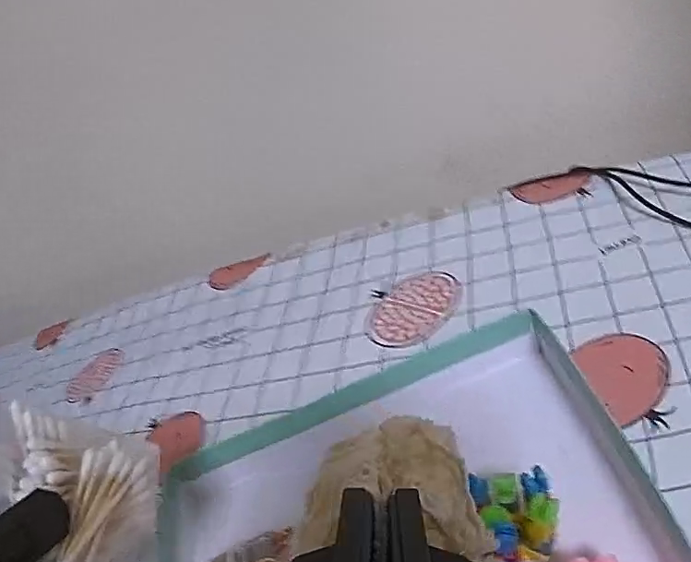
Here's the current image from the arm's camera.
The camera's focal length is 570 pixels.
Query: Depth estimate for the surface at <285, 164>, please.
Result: The camera is 19.9 inches from the surface at <285, 164>.
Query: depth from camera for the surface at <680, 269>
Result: Estimated at 11.9 inches.
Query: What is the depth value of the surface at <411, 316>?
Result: I'd estimate 14.7 inches.
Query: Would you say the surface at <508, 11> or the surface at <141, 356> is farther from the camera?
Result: The surface at <141, 356> is further away.
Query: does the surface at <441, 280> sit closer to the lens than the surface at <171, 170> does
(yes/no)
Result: yes
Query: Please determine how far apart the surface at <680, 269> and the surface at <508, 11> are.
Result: Just about 9.2 inches.
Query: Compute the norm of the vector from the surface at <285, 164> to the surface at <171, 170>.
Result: Around 4.7 inches, point to point.
